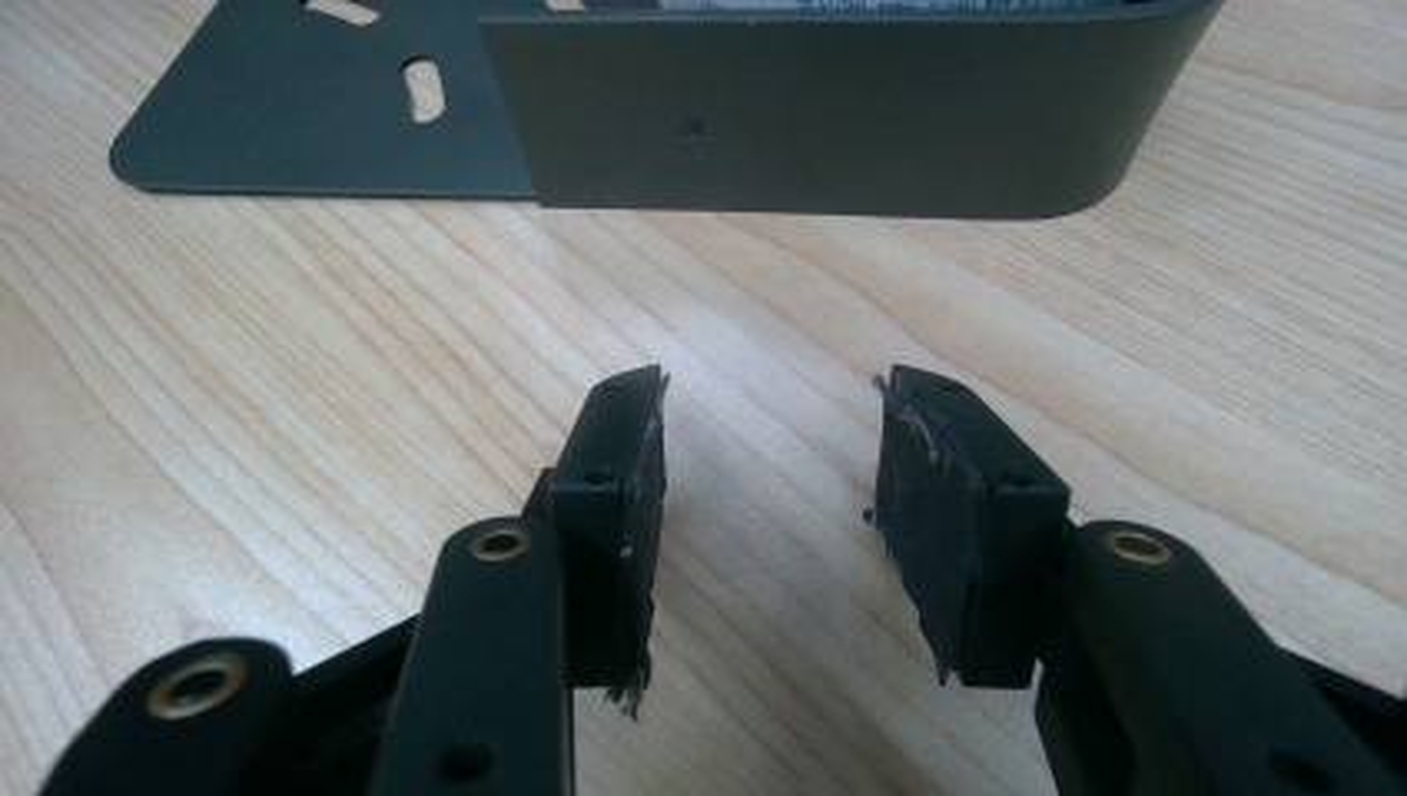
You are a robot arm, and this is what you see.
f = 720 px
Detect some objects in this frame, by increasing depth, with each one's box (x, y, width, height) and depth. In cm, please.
- black metal bracket: [873, 365, 534, 428]; 5.6 cm
- black metal bracket: [46, 368, 621, 428]; 6.7 cm
- black metal bracket: [110, 0, 1111, 219]; 12.0 cm

